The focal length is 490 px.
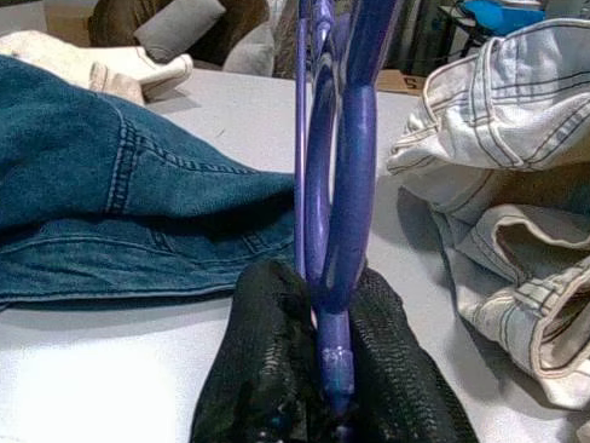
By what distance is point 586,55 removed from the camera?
24.1 cm

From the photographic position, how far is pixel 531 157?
10.14 inches

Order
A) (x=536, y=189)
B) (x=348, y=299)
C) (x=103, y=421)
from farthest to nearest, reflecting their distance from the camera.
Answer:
1. (x=536, y=189)
2. (x=103, y=421)
3. (x=348, y=299)

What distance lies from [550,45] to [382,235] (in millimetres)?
165

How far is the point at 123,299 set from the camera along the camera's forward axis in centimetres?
27.1

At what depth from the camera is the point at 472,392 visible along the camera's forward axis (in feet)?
0.795

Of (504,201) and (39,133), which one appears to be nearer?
(39,133)

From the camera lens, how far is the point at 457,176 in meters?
0.324

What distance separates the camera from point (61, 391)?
215mm

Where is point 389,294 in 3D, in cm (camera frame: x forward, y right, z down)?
(7.8, 1.5, 1.2)

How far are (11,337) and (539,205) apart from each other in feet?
0.997

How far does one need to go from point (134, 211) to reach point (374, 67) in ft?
0.753

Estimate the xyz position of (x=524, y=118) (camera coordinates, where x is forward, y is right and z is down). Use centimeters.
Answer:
(25.8, 11.7, -5.3)

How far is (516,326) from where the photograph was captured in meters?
0.211

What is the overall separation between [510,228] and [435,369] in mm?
224

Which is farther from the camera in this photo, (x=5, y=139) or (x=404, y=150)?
(x=404, y=150)

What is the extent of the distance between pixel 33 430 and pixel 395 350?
0.193 meters

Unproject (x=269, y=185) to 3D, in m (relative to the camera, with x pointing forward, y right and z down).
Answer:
(0.302, -0.016, -0.022)

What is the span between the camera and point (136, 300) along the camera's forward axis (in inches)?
10.69

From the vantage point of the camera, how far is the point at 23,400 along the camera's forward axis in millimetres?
208

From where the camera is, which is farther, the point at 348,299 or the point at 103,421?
the point at 103,421

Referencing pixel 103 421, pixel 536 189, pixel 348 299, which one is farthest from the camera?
pixel 536 189

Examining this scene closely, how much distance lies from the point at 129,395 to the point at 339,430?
184mm
